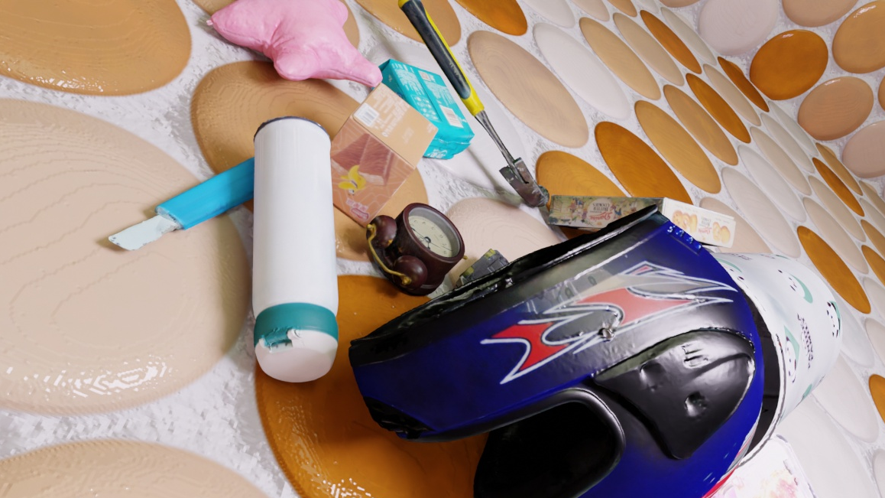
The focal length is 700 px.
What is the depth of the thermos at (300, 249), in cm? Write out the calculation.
Opposite edges: (295, 116), (294, 383)
Physical size across the view ≈ 21.7 cm
Apparent size = √((295 - 294)² + (383 - 116)²) = 267 px
Distance = focal length × physical size / apparent size = 700 × 21.7 / 267 = 56.9 cm
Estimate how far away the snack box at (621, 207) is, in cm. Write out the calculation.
Opposite edges: (548, 204), (734, 227)
Physical size across the view ≈ 25.5 cm
Apparent size = √((734 - 548)² + (227 - 204)²) = 187 px
Distance = focal length × physical size / apparent size = 700 × 25.5 / 187 = 95.5 cm
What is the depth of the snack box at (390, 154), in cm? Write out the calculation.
Opposite edges: (416, 109), (335, 206)
Physical size across the view ≈ 12.7 cm
Apparent size = √((416 - 335)² + (206 - 109)²) = 126 px
Distance = focal length × physical size / apparent size = 700 × 12.7 / 126 = 70.6 cm
